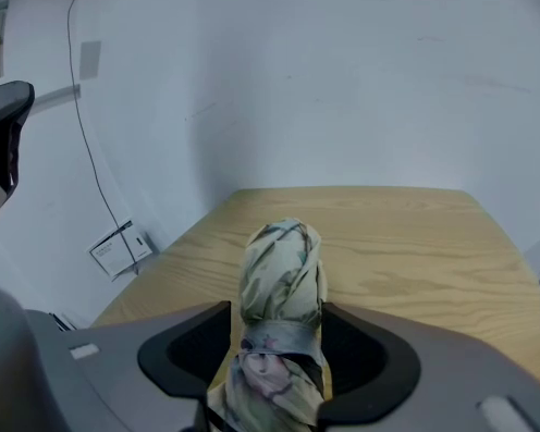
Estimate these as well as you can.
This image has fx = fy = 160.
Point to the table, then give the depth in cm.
(416, 242), 16.9 centimetres
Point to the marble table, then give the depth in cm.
I don't see any marble table in this image.
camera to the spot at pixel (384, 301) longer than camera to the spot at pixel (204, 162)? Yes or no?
no
